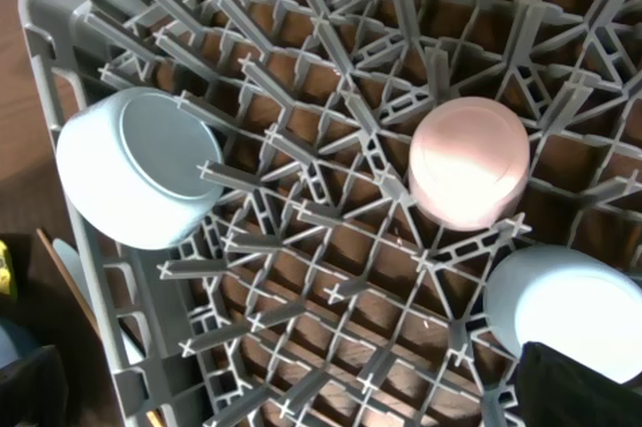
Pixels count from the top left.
(1) Need to align with the pinkish-white cup: what's my horizontal and vertical correction? No need to be exact. Say it as you would aloud.
Solution: Right nine centimetres / up two centimetres.
(2) Report the distance the pinkish-white cup lies ahead of the fingertips along the gripper's heading. No need to be exact. Say it as you would aloud.
Solution: Fourteen centimetres.
